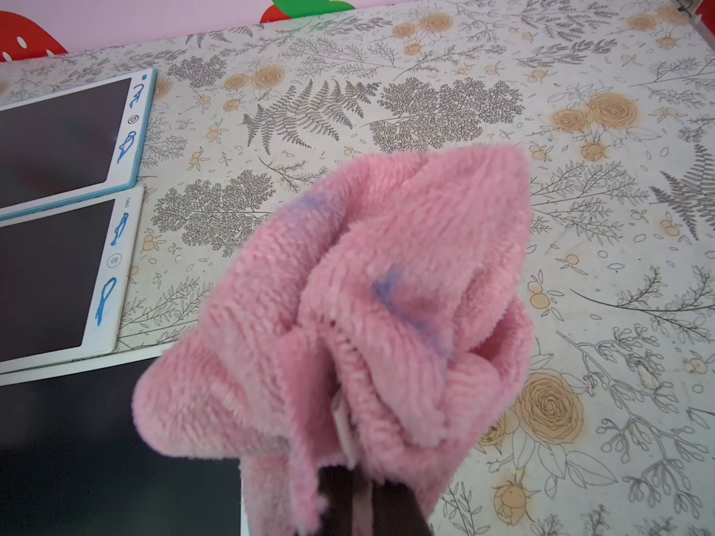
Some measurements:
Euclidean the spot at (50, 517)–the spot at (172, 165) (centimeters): 27.2
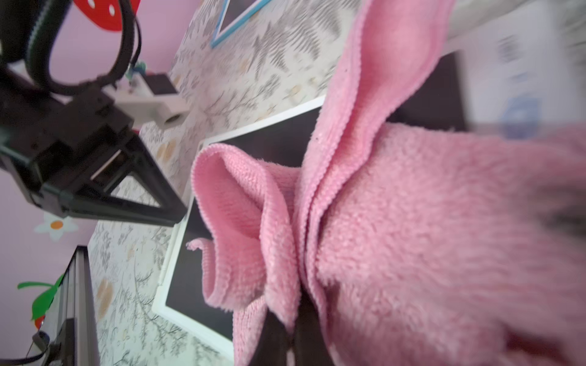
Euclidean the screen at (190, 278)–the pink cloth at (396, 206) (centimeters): 18.7
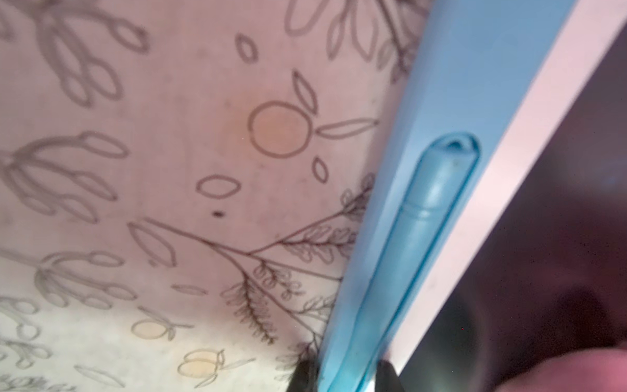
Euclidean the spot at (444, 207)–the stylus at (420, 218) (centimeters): 0.5
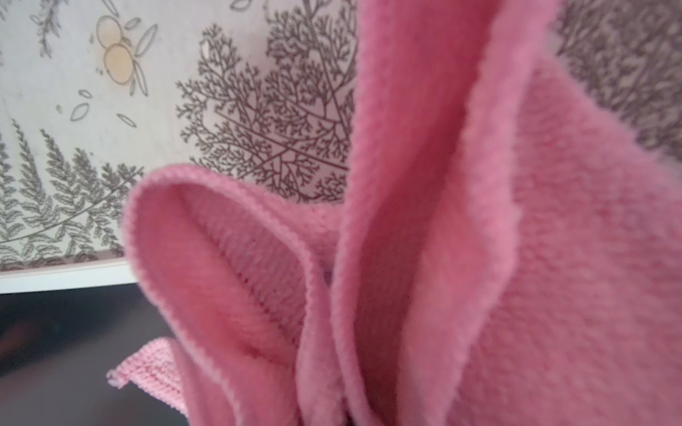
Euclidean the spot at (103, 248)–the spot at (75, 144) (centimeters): 3.3
